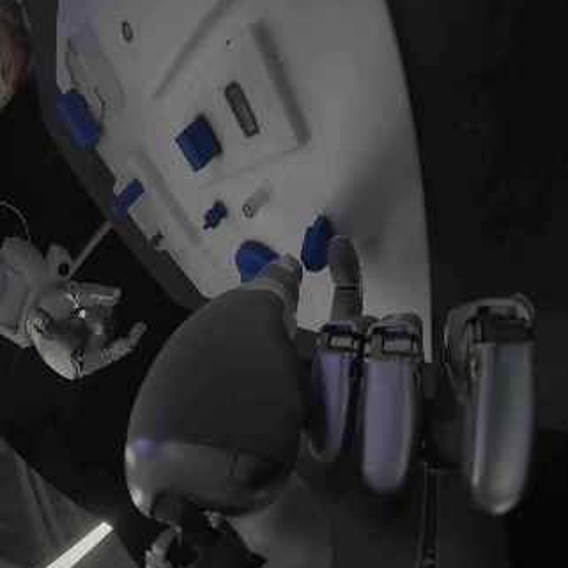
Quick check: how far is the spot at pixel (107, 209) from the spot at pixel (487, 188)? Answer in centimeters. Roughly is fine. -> 69cm.
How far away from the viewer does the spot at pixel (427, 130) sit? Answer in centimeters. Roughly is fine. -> 9cm.
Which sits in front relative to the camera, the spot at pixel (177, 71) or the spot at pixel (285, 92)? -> The spot at pixel (285, 92).
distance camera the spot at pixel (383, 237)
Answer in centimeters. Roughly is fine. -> 13cm.
